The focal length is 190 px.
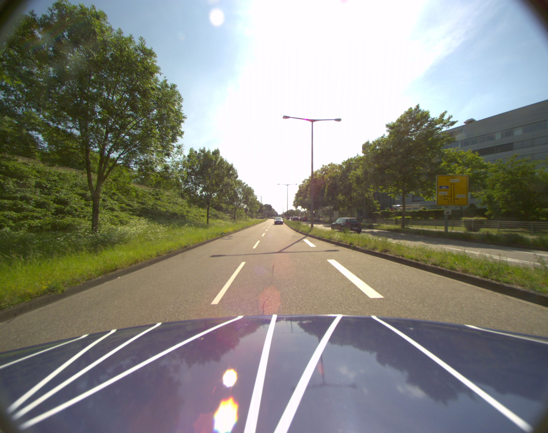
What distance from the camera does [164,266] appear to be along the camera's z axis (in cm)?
690

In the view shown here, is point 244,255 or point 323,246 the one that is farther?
point 323,246

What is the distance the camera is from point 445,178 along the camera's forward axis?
16.5 meters

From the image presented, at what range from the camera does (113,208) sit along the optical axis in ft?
49.1

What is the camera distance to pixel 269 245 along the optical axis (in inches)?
435

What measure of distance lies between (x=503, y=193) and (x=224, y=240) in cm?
3195

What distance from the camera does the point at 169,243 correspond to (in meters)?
10.7

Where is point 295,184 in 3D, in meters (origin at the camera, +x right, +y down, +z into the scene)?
(5.39, -9.23, 51.37)

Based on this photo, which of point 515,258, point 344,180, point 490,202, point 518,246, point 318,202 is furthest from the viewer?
point 318,202

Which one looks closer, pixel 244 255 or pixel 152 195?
pixel 244 255

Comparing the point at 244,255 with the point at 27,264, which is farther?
the point at 244,255

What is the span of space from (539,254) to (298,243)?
37.0 feet

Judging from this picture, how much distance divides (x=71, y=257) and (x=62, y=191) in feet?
34.4

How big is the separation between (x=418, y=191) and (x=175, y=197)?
3472 cm

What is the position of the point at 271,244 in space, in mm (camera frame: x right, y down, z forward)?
(-195, 1529, 11335)

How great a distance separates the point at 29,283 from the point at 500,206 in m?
39.7

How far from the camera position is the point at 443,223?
34464 millimetres

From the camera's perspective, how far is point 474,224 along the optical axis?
22.4m

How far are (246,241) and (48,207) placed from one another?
11245 millimetres

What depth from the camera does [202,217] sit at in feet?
97.6

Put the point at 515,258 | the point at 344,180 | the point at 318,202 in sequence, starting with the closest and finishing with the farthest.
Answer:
the point at 515,258, the point at 344,180, the point at 318,202

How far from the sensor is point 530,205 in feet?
69.3

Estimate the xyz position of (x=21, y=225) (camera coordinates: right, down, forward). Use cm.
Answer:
(-1143, 32, 866)
